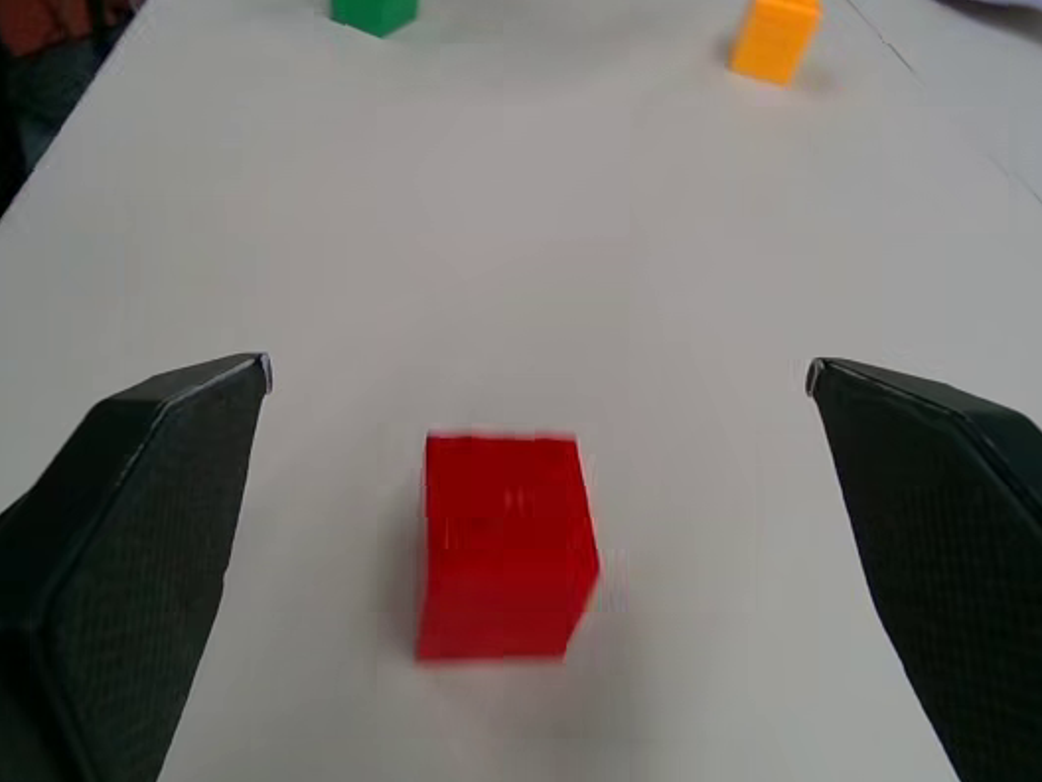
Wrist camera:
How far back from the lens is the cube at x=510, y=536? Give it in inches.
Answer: 5.6 in
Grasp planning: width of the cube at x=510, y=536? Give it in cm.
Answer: 3.1 cm
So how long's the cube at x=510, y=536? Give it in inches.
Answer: 1.8 in
